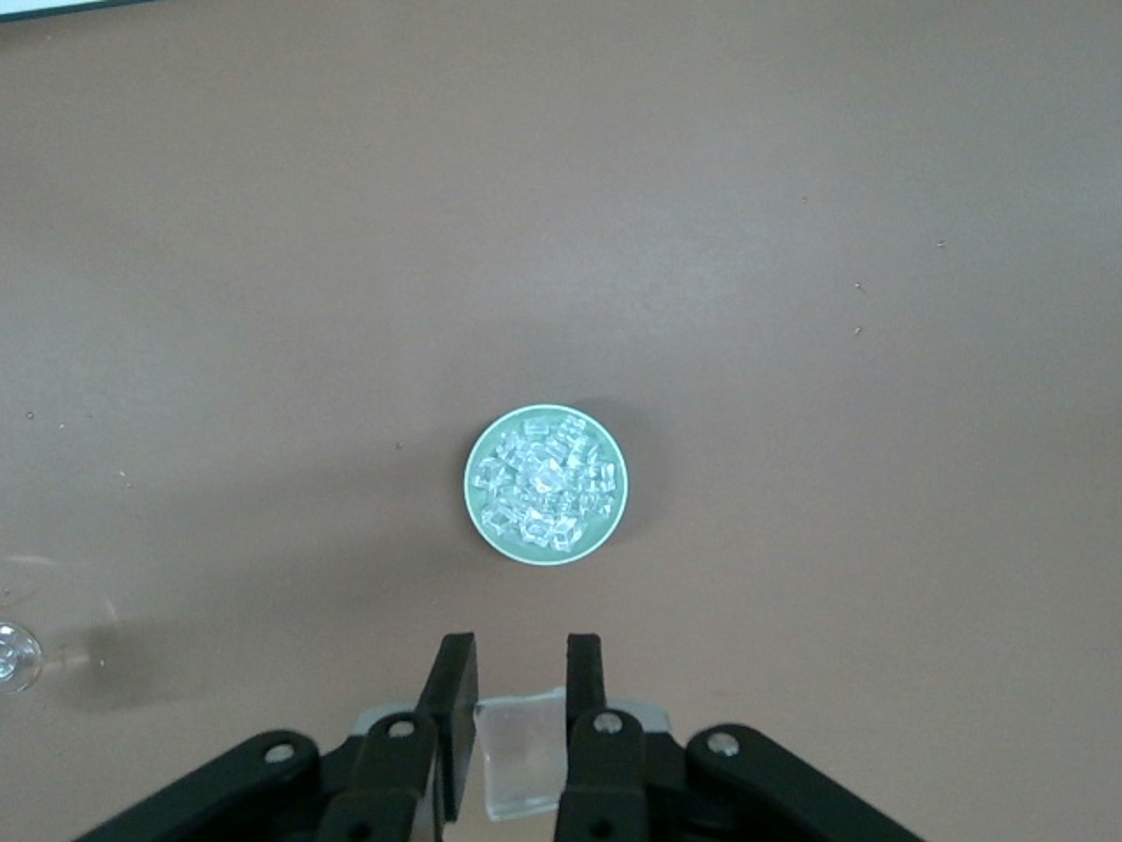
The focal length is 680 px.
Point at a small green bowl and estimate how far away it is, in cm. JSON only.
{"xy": [598, 530], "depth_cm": 56.8}
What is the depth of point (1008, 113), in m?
0.579
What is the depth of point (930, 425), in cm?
60.8
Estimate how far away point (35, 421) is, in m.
0.599
